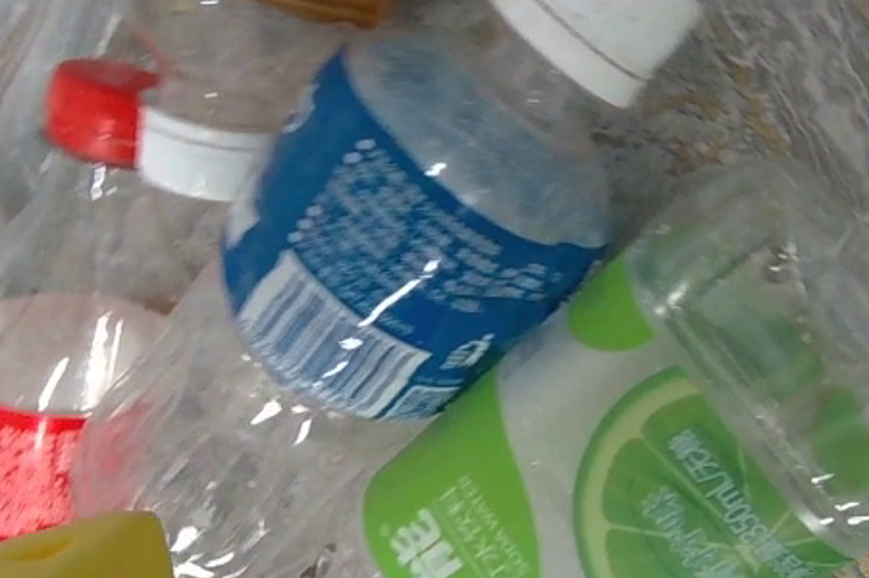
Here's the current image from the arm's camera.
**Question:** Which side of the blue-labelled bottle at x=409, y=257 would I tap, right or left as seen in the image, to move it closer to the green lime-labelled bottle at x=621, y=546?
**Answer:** Left

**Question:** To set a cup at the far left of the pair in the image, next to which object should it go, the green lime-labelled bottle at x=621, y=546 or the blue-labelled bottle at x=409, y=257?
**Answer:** The blue-labelled bottle

